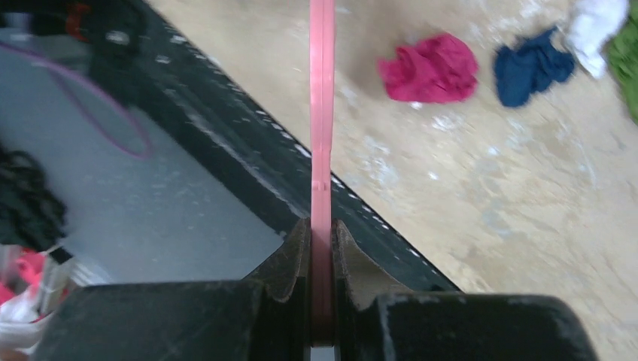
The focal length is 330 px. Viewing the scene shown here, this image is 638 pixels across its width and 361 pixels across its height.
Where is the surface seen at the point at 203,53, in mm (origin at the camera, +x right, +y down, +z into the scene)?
(-122, -132, 325)

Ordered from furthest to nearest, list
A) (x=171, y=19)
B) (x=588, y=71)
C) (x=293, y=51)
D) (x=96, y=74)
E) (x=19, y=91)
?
(x=19, y=91) → (x=96, y=74) → (x=171, y=19) → (x=293, y=51) → (x=588, y=71)

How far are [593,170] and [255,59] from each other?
0.997 ft

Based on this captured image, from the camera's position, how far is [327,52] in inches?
4.77

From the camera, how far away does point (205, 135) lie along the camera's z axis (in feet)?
1.193

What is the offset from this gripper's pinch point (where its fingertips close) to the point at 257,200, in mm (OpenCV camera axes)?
(-77, -8, 234)

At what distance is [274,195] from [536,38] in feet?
0.899

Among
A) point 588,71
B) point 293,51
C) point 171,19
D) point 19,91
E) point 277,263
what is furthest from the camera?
point 19,91

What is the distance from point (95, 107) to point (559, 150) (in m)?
0.499

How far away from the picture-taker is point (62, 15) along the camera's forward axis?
33.9cm

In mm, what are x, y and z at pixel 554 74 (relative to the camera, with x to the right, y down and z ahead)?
(158, -77, 223)

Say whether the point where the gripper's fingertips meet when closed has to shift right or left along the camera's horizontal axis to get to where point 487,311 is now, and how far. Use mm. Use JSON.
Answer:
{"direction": "right", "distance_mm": 18}

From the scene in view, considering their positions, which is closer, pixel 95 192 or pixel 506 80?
pixel 506 80

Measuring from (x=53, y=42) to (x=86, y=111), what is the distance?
82 mm

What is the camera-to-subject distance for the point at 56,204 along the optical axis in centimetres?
52.9

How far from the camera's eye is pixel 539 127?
25.5cm

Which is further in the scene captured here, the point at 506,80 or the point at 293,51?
the point at 293,51

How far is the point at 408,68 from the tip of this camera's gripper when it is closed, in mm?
167

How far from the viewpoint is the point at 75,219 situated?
54.1cm

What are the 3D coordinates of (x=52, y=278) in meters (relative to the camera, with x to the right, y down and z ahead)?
(-0.541, 0.185, 0.640)

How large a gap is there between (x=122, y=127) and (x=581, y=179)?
0.486m

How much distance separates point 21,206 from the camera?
51.7cm

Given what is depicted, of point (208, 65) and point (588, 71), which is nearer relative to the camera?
point (588, 71)

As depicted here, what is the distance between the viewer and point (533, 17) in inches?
8.84

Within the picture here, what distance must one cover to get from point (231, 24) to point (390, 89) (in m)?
0.162

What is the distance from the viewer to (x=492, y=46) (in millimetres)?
241

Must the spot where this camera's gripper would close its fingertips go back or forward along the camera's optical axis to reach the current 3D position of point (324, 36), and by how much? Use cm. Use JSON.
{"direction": "back", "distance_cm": 2.8}
